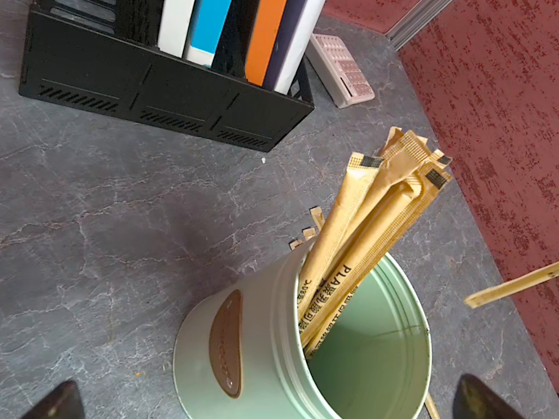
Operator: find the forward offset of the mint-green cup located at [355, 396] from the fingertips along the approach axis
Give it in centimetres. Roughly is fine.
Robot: 10 cm.
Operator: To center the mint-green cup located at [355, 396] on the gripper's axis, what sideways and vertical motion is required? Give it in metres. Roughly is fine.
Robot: 0.06 m to the right and 0.15 m down.
